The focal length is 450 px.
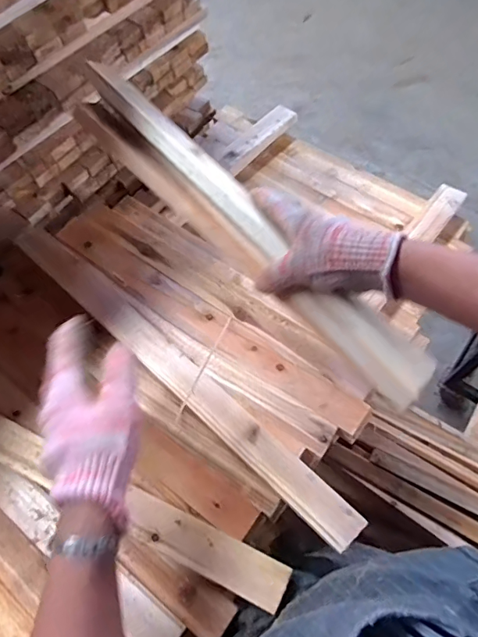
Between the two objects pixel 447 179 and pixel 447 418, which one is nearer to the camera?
pixel 447 418

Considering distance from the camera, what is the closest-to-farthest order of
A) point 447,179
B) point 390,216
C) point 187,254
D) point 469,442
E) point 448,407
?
1. point 187,254
2. point 390,216
3. point 469,442
4. point 448,407
5. point 447,179

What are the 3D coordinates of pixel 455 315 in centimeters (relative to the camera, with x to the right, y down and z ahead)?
(18.5, -0.2, 38.0)

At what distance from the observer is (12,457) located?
500 mm

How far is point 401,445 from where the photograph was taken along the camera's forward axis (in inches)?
48.76

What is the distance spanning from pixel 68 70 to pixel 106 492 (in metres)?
0.56

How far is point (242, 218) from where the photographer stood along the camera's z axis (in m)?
0.46

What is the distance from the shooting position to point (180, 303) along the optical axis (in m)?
0.60

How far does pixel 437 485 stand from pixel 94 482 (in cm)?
111.0

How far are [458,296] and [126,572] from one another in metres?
0.42

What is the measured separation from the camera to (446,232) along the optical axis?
70.8 cm

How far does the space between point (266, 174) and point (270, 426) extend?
0.47 m

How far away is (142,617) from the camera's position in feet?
1.44

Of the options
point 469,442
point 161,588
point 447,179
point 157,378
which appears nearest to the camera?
point 161,588

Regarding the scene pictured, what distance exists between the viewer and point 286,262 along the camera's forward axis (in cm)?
41.7

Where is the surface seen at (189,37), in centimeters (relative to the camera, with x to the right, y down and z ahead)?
(-8.1, -46.0, 73.1)

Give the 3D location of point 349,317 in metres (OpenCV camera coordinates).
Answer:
(0.106, -0.001, 0.425)

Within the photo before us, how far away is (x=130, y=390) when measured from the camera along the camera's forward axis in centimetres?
35.1

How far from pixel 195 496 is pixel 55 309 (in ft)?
1.06

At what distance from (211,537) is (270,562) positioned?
63 millimetres

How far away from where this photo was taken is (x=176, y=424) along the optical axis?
0.53m

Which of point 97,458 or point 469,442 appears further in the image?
point 469,442

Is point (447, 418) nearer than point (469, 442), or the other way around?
point (469, 442)
